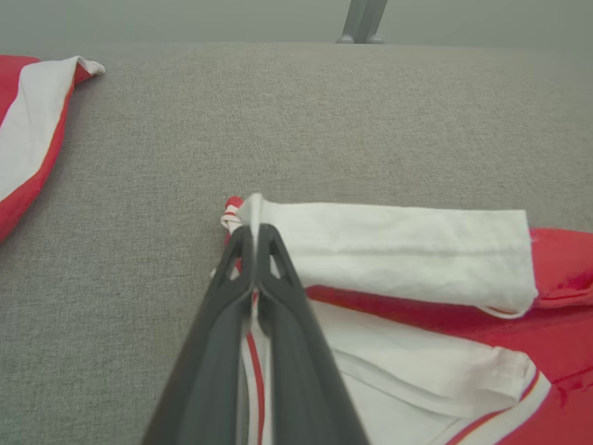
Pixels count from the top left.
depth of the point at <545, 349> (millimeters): 209
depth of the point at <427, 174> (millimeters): 275
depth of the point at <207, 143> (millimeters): 257
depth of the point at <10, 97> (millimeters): 214
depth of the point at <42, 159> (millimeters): 201
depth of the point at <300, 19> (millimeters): 646
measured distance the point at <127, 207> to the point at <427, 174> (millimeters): 221
